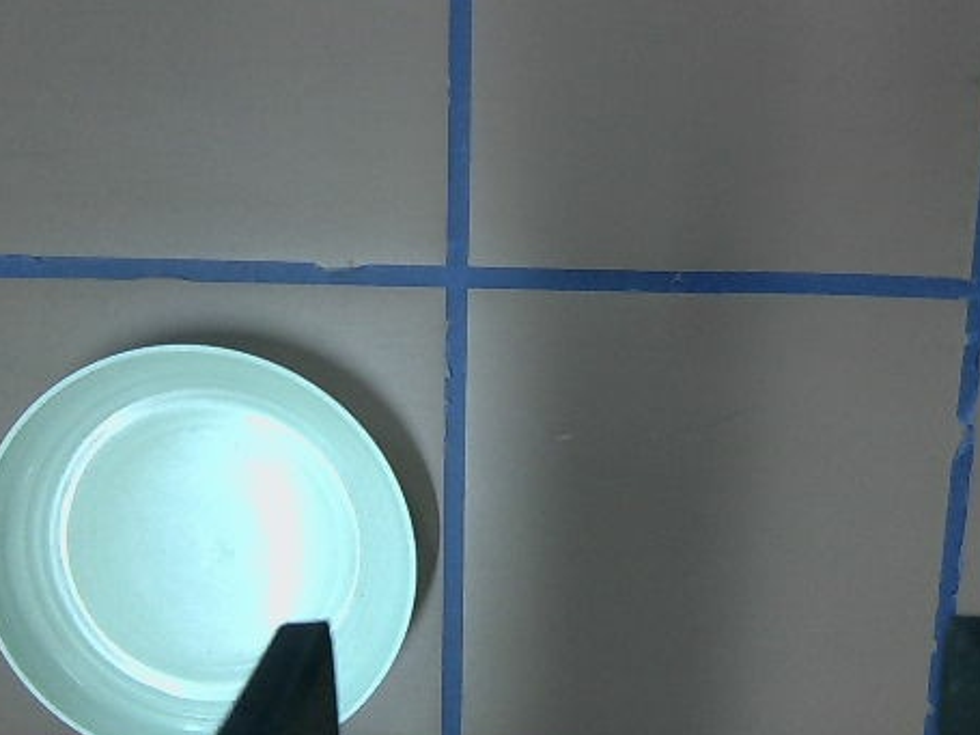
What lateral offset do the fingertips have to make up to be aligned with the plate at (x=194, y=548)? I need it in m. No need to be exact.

left 0.19m

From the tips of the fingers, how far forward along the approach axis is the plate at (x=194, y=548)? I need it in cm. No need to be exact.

29cm

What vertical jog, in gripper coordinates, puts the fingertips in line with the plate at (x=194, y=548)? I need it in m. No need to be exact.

down 0.09m

